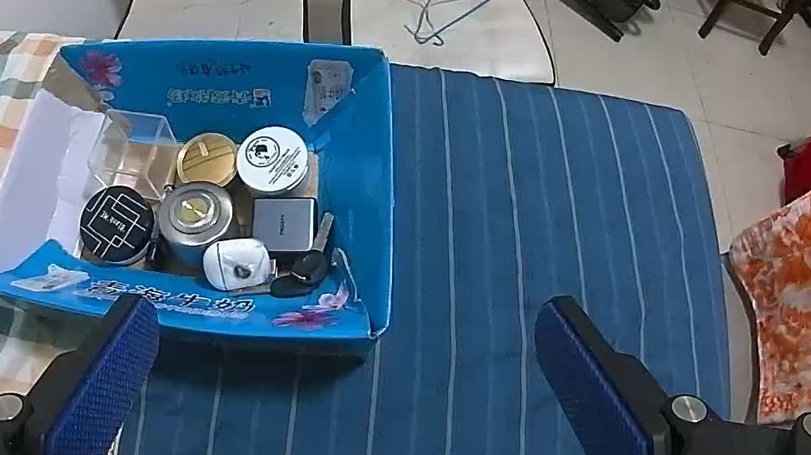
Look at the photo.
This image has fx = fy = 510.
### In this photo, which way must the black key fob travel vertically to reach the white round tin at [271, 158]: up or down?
up

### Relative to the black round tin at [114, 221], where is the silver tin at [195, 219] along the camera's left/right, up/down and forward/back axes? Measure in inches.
right: 3.5 inches, up: 0.3 inches and back: 0.8 inches

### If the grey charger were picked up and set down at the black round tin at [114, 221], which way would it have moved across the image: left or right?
left

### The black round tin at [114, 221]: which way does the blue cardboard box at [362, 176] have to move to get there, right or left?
left

